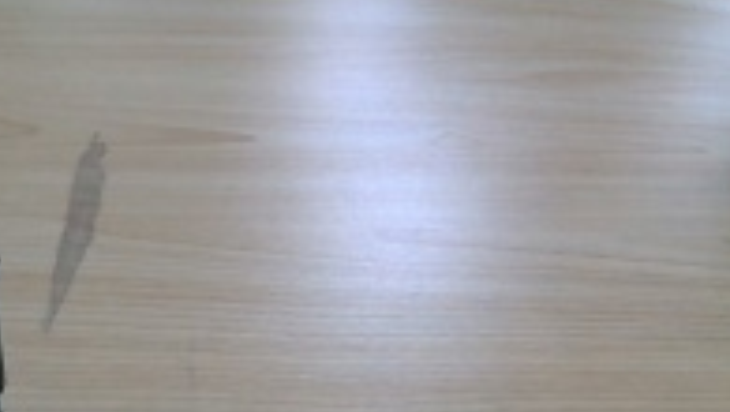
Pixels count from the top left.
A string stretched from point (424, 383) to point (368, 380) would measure 14 mm.
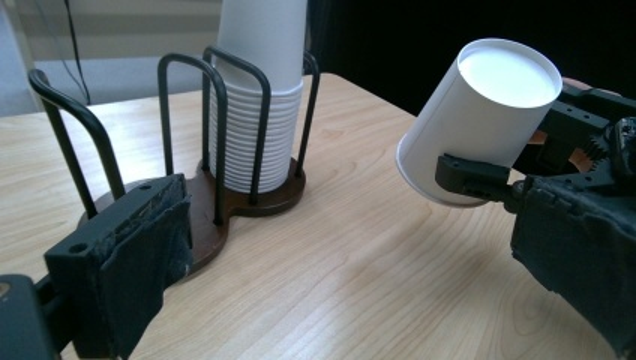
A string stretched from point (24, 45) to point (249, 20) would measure 1364 mm.
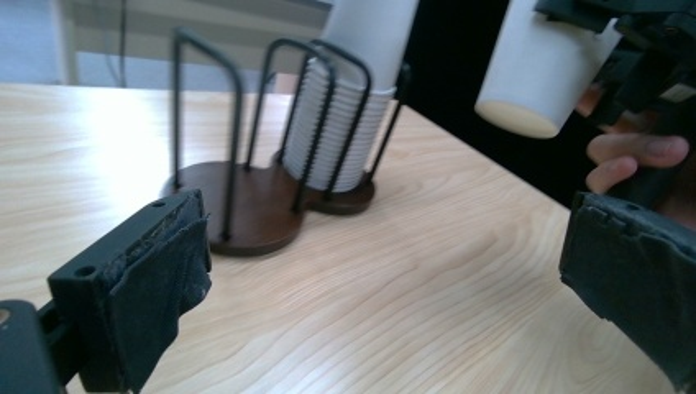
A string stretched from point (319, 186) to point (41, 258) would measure 196 mm.
